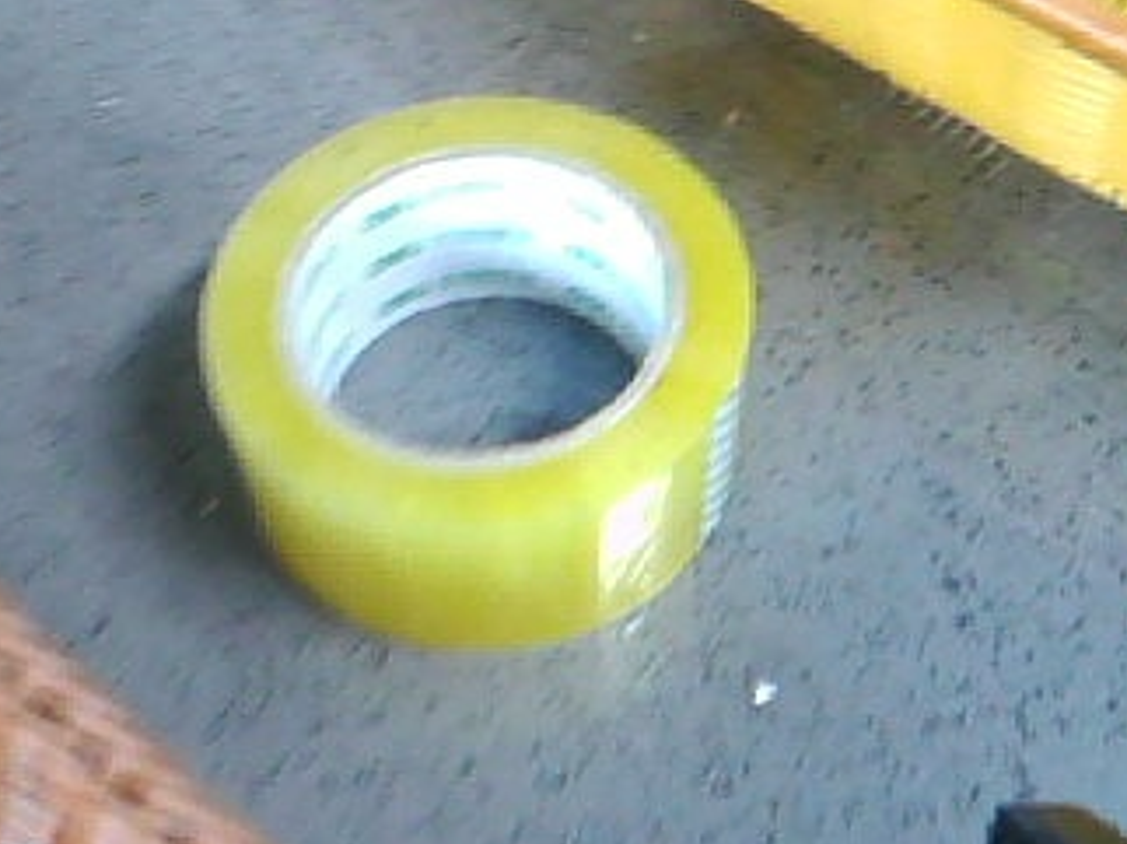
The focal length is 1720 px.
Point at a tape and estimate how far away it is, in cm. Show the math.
Pixel: (456, 201)
Edges: (476, 99), (476, 646)
Size in the image = 646 − 99 = 547 px
Real size ≈ 11.0 cm
Depth = focal length × real size ÷ size in the image = 1720 × 11.0 ÷ 547 = 34.6 cm
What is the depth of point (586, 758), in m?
0.328
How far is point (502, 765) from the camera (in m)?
0.328
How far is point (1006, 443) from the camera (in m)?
0.359
